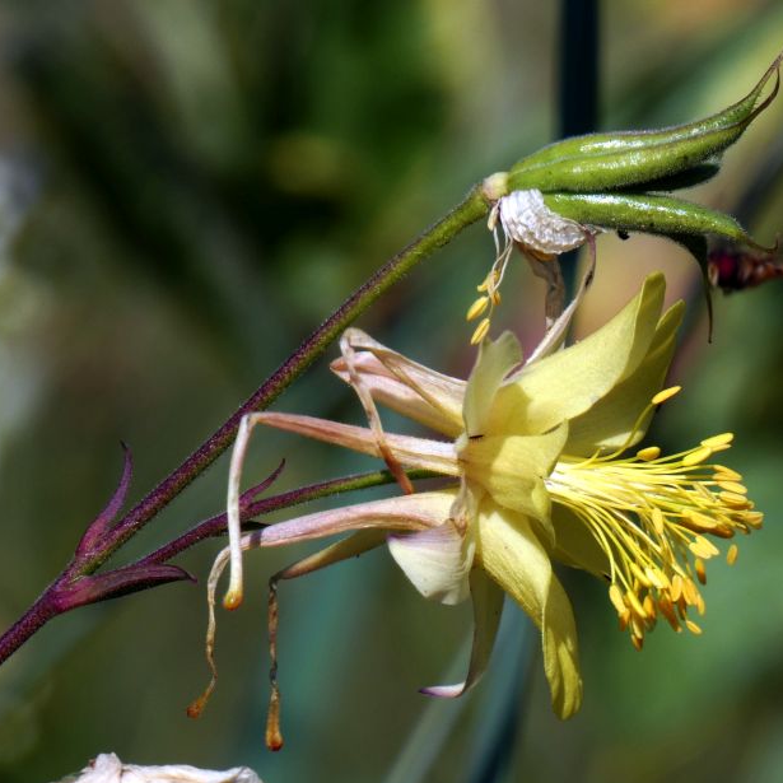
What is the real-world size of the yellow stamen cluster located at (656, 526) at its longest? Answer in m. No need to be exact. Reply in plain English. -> The real-world length of the yellow stamen cluster located at (656, 526) comes to approximately 0.02 metres.
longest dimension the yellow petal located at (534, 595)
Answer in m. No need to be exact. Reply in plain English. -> The longest visible dimension of the yellow petal located at (534, 595) is 0.02 metres.
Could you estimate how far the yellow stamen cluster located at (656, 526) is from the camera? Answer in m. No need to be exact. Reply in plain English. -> The yellow stamen cluster located at (656, 526) sits 0.19 metres from the camera.
